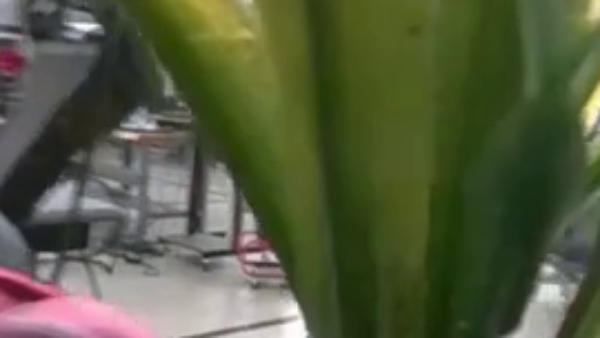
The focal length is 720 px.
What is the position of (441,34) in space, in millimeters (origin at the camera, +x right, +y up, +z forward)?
(13, 12, 67)

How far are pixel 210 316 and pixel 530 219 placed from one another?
3.718 metres

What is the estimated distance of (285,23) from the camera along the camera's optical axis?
0.221 ft

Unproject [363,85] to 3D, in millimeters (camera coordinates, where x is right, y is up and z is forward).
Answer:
(6, 8, 67)

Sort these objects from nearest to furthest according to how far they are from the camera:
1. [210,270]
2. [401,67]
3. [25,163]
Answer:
[401,67] → [25,163] → [210,270]

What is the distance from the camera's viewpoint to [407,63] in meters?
0.067

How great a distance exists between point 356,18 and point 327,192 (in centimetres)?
1.6

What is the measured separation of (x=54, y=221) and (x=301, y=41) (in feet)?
3.260

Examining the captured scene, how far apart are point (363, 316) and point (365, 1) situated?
0.097 ft

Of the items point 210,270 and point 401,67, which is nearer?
point 401,67

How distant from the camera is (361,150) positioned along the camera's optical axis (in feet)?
0.225

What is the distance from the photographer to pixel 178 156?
4939 millimetres

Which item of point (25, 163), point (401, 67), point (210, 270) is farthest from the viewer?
point (210, 270)

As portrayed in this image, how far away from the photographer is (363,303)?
2.75 inches

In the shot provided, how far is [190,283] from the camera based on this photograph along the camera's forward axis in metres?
4.220

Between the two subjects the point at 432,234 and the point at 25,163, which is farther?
the point at 25,163

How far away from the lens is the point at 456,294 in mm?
70

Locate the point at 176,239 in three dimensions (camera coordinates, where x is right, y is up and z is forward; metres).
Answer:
(-0.838, -0.477, 4.850)

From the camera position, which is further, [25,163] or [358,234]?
[25,163]

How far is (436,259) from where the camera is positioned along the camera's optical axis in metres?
0.070

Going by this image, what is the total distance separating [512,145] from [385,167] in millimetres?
12

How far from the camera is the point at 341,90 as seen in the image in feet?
0.222

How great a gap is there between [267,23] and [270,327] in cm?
365.2
